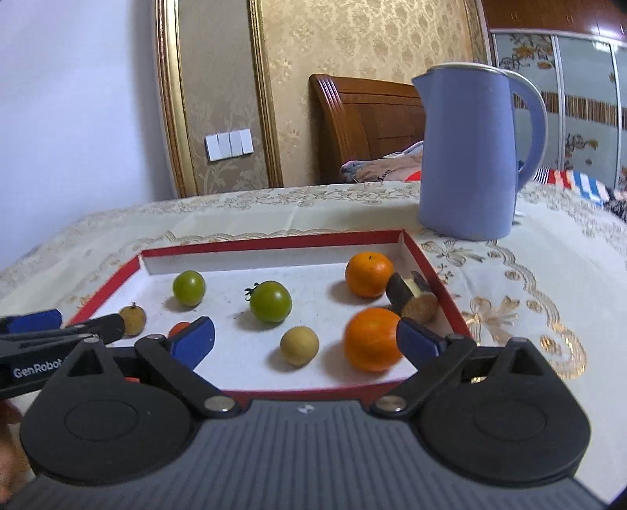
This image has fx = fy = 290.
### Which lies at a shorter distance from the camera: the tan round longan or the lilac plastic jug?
tan round longan

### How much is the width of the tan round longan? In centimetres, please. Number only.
2.8

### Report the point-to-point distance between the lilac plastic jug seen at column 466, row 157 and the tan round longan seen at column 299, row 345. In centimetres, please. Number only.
30.1

